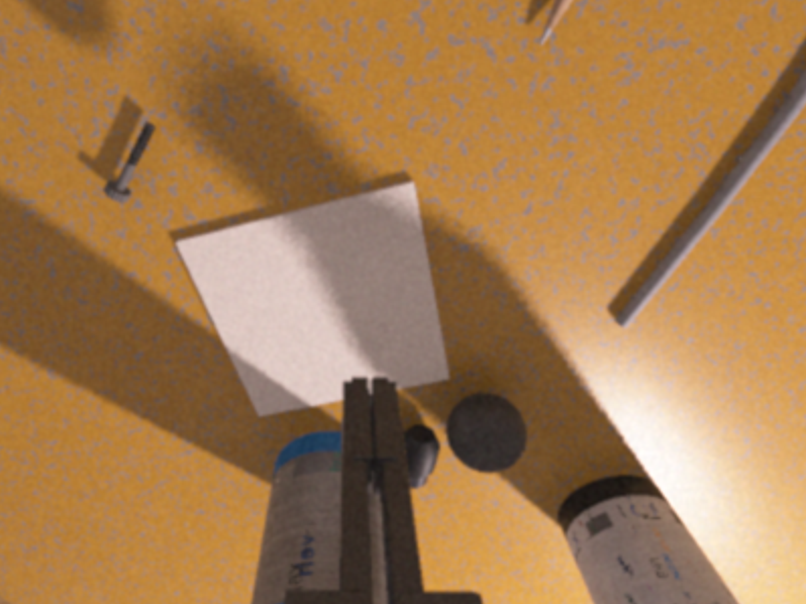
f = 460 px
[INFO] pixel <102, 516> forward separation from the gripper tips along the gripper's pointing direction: 7 cm
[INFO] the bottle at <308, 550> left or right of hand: left
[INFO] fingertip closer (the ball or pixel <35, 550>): the ball
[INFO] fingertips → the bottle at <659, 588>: 20 cm
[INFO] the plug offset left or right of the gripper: 3 cm to the right
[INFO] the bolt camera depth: 18 cm
